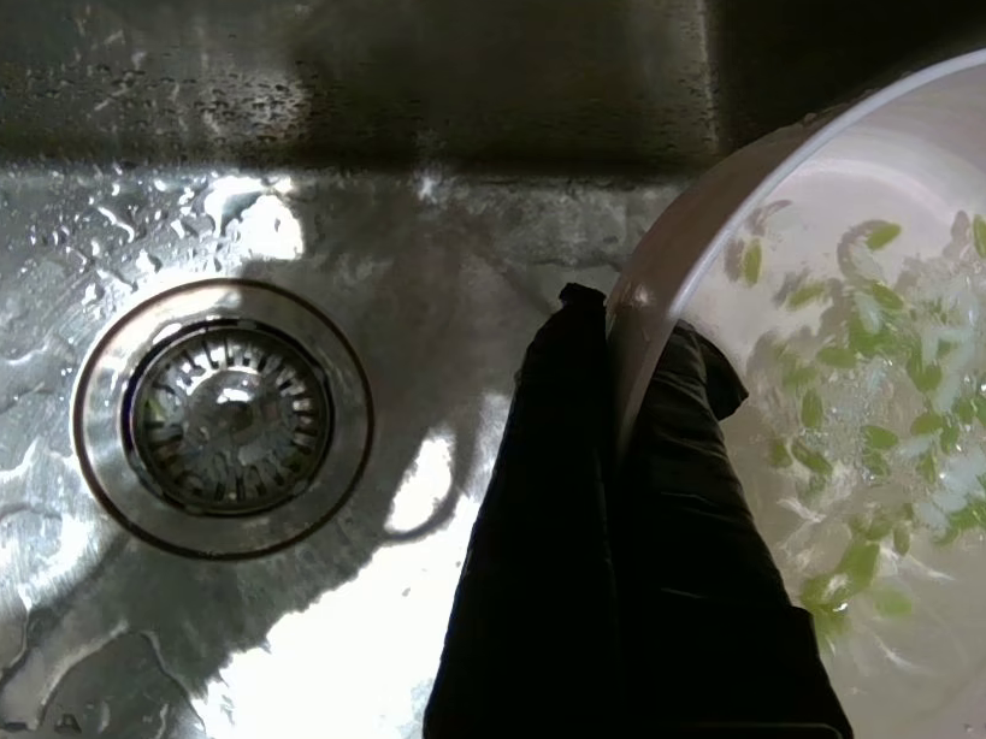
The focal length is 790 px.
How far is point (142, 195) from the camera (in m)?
0.306
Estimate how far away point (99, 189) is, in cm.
30.2
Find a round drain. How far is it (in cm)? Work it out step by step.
Position in the image: (223, 397)
Edges: (75, 418), (368, 418)
Size in pixels = 368 - 75 = 293 px
True size ~ 11.5 cm
Distance = focal length * true size / size in pixels = 790 * 11.5 / 293 = 31.0 cm
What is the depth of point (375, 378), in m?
0.337
